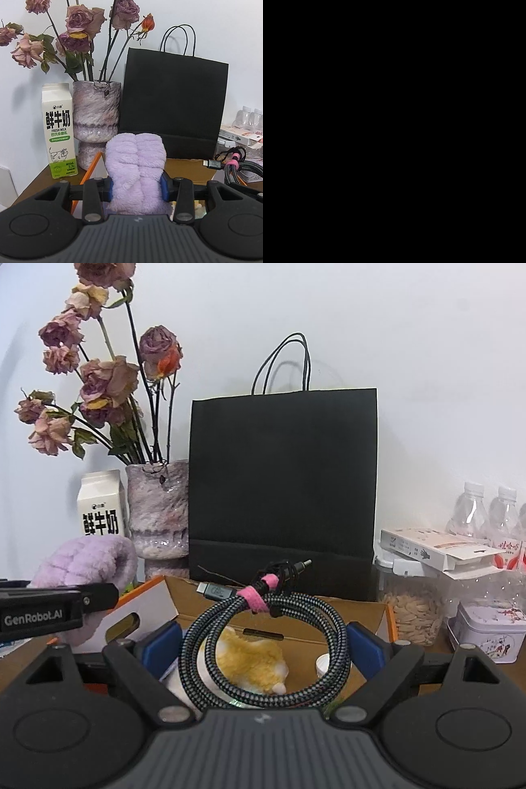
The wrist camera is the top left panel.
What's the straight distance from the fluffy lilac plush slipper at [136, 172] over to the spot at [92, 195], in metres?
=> 0.05 m
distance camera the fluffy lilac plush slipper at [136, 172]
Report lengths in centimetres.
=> 12 cm
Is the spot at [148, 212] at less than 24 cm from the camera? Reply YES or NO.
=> YES
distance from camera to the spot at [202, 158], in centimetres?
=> 38 cm
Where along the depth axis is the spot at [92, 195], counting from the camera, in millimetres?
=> 79 mm
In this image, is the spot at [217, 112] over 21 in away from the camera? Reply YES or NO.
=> NO
